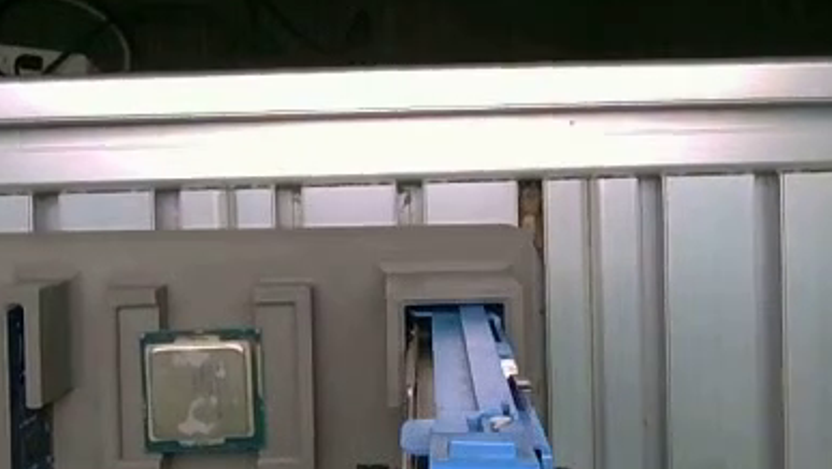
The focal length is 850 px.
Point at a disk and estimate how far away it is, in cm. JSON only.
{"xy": [465, 366], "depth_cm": 18.6}
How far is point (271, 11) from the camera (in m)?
1.09
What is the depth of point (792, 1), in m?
1.11
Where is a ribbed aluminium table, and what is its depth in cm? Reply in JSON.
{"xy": [820, 334], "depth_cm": 28.6}
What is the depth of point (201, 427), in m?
0.26
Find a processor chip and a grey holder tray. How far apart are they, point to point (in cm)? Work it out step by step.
Processor chip: at (201, 390), depth ≈ 26.0 cm
Grey holder tray: at (327, 259), depth ≈ 27.5 cm
Difference across the image ≈ 5.4 cm
Depth difference = 27.5 − 26.0 = 1.5 cm
Straight-line distance = √(difference across the image² + depth difference²) = √(5.4² + 1.5²) = 5.6 cm
